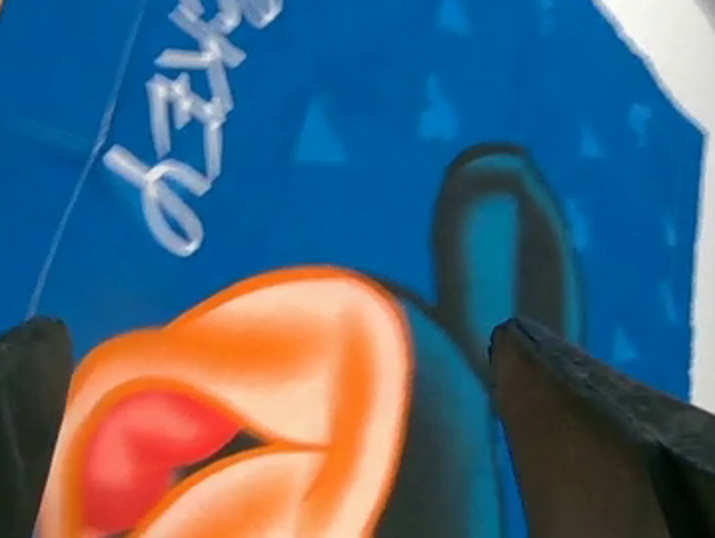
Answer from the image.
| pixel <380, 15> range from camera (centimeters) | 37.0 |
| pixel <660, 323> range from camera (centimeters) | 59.2 |
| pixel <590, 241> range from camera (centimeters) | 51.7 |
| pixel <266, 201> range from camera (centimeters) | 30.6 |
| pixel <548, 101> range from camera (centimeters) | 49.0 |
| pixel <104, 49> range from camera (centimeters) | 25.7 |
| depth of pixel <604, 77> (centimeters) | 55.6 |
